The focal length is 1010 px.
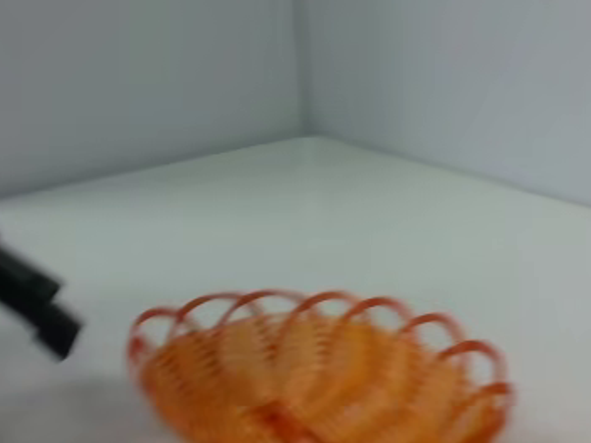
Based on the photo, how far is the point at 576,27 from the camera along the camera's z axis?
2.204 ft

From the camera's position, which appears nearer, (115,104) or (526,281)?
(526,281)

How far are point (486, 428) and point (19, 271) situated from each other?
220 mm

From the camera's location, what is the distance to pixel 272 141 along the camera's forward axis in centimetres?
97.9

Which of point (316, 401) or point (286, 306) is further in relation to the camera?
point (286, 306)

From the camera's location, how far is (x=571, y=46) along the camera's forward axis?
678 mm

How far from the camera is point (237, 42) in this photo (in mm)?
937

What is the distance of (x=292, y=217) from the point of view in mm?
735

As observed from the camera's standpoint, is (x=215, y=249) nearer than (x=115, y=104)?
Yes

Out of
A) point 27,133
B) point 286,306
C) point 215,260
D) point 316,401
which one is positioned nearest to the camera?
point 316,401

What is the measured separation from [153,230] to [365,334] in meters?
0.315

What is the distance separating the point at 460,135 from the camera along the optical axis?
31.32 inches

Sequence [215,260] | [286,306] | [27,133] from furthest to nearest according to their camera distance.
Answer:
[27,133] > [215,260] > [286,306]

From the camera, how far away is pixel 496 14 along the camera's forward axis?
2.406 ft

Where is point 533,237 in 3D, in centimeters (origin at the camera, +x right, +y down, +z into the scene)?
(14.8, 1.0, 64.6)

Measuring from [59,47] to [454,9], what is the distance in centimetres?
33.6

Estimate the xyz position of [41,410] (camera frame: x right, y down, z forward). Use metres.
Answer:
(-0.119, 0.088, 0.477)

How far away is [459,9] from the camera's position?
2.509ft

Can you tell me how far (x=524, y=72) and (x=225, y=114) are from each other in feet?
1.055

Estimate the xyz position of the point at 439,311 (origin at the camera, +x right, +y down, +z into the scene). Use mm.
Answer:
(76, 47, 547)

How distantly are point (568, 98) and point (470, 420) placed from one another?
369 millimetres

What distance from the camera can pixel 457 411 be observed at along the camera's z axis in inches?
15.36

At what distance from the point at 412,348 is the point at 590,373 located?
94mm
